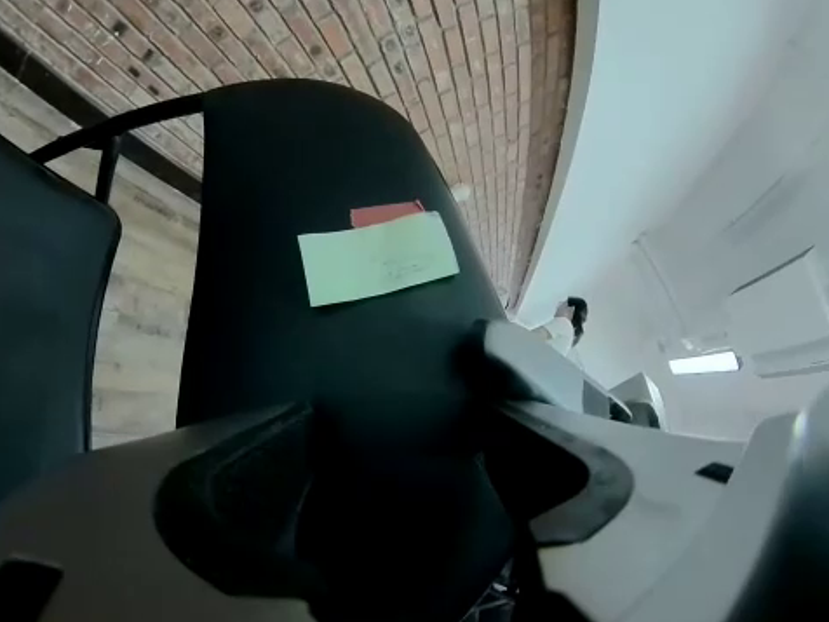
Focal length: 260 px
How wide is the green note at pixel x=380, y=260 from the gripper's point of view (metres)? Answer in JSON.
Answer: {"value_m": 0.035}
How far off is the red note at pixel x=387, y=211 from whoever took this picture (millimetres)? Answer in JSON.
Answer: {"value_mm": 139}
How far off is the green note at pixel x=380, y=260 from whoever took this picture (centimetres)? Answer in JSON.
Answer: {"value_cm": 12.2}
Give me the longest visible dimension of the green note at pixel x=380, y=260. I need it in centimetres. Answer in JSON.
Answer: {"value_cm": 7.2}
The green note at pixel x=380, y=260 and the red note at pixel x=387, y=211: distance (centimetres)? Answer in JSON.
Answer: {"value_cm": 3.2}
